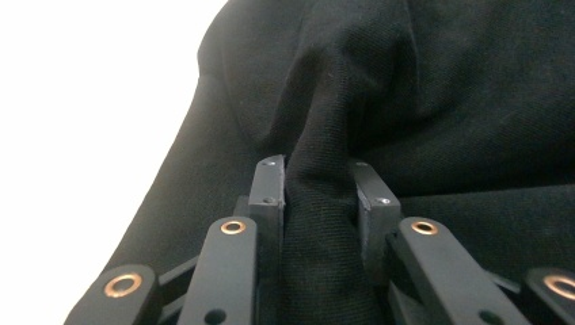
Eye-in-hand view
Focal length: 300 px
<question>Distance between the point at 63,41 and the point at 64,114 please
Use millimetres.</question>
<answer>92 millimetres</answer>
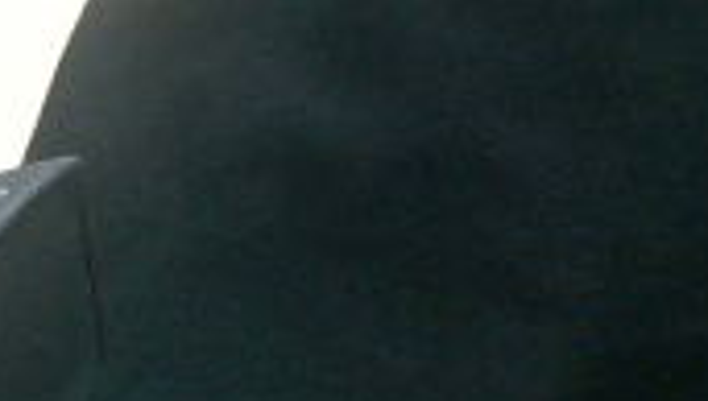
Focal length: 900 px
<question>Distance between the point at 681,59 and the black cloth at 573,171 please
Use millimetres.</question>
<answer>29 millimetres</answer>
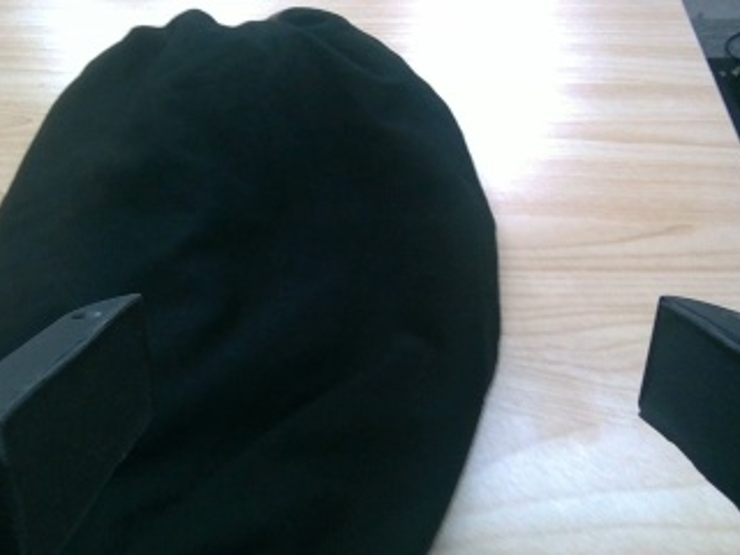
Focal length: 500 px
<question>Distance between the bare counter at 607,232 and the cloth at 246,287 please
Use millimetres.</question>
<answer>161 millimetres</answer>
